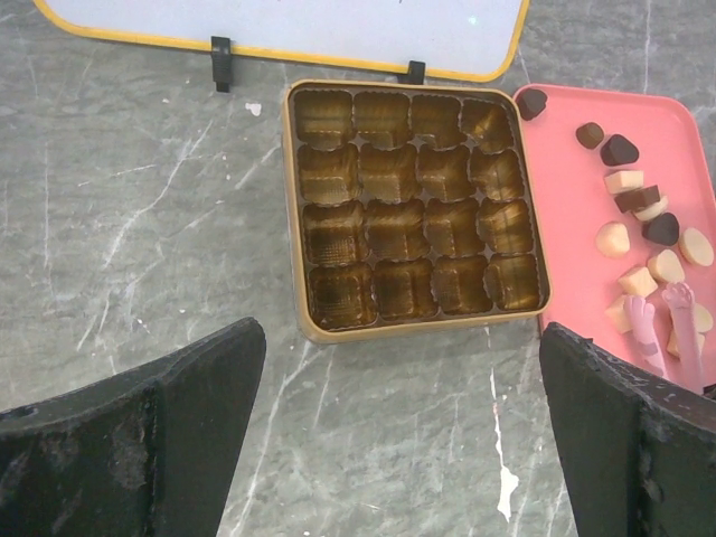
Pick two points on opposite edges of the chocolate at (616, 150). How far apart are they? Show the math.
Actual size ≈ 3.6 cm
Edges: (601, 150), (638, 150)
Size in pixels = 638 - 601 = 37 px
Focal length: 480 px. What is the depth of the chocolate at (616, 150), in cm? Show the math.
Distance = focal length × actual size / size in pixels = 480 × 3.6 / 37 = 46.7 cm
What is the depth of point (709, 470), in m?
0.06
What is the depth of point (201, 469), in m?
0.11
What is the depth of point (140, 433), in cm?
8.4
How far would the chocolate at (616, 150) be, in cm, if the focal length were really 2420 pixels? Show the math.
Distance = focal length × actual size / size in pixels = 2420 × 3.6 / 37 = 235.5 cm
